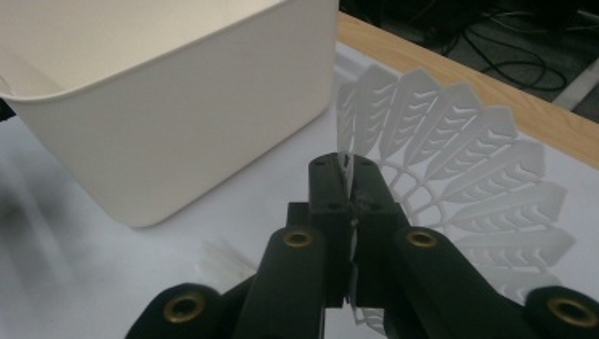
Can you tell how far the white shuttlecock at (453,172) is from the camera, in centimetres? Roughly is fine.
~16 centimetres
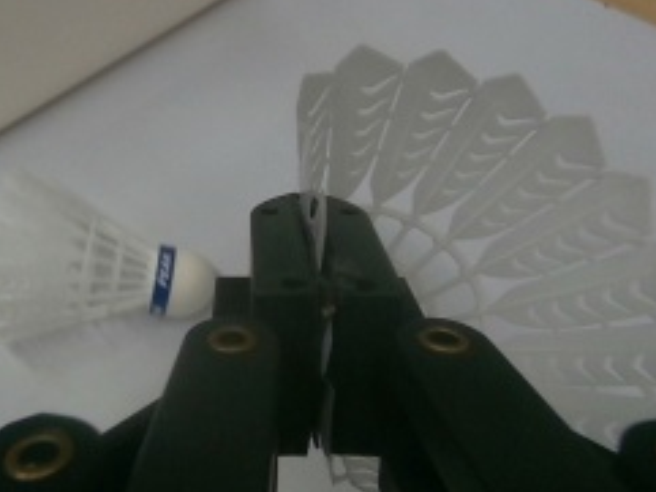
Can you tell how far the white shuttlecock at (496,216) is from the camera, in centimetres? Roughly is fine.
~16 centimetres
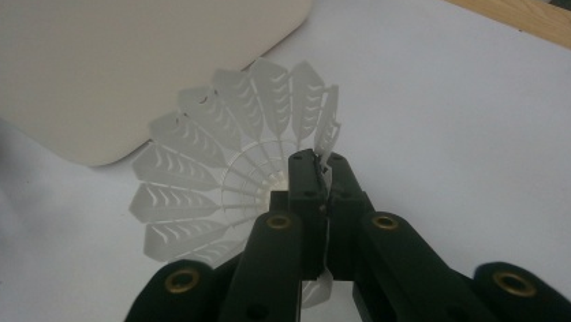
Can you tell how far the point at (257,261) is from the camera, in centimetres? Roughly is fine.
~6 centimetres
